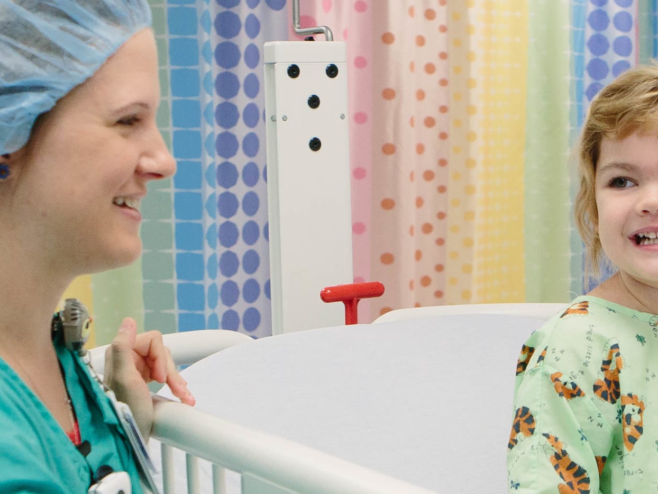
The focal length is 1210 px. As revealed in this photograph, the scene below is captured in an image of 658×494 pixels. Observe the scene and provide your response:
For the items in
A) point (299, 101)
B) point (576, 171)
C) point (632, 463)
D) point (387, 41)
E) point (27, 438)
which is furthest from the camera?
point (387, 41)

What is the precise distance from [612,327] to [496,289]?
1675 mm

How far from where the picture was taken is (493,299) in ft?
9.25

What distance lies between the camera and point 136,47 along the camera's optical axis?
0.99 metres

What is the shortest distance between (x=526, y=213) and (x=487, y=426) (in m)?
1.34

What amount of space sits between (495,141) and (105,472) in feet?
6.00

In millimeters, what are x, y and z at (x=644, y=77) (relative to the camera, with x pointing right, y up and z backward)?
(315, 171, -1183)

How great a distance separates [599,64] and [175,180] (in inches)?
38.8

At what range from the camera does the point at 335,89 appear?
171 cm

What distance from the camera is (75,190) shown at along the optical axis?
0.95 meters

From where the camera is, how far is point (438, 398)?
1553 mm

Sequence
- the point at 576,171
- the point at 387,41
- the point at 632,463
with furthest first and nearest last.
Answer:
the point at 387,41 → the point at 576,171 → the point at 632,463

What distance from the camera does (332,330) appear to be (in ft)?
5.50

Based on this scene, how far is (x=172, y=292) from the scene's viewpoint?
257cm

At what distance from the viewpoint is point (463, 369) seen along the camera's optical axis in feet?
5.26

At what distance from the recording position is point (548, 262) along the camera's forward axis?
2.83m

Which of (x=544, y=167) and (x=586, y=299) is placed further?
(x=544, y=167)

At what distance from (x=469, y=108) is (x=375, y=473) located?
6.10ft

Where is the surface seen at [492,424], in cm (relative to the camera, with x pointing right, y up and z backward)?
(21, -23, -152)

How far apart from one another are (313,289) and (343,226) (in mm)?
100

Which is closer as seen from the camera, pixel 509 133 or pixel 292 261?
pixel 292 261

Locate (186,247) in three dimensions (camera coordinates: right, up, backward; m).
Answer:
(-0.28, 0.00, -2.57)

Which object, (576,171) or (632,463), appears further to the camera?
(576,171)
